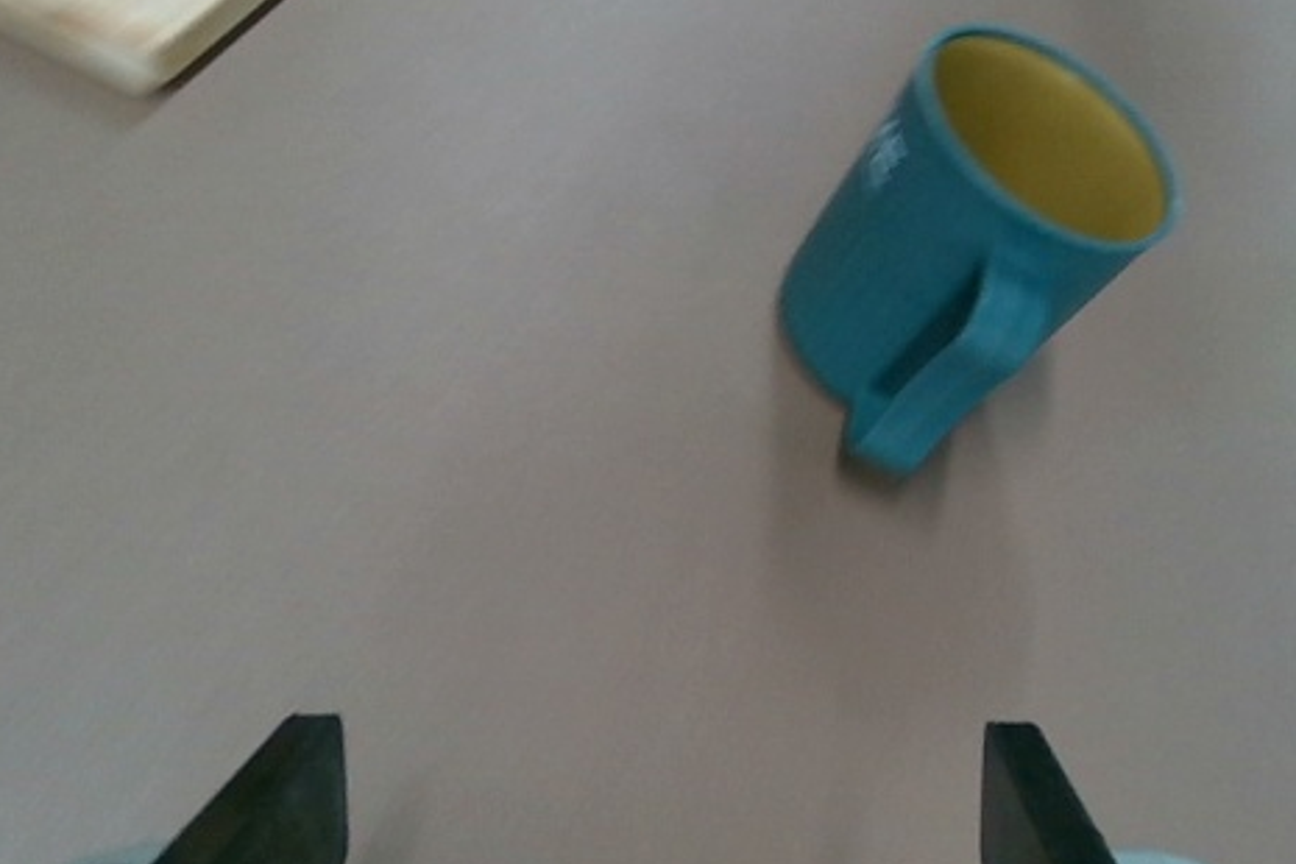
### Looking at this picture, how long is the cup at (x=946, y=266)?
Roughly 4.7 in at its longest.

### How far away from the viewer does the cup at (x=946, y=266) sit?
I'd say 11.0 in.

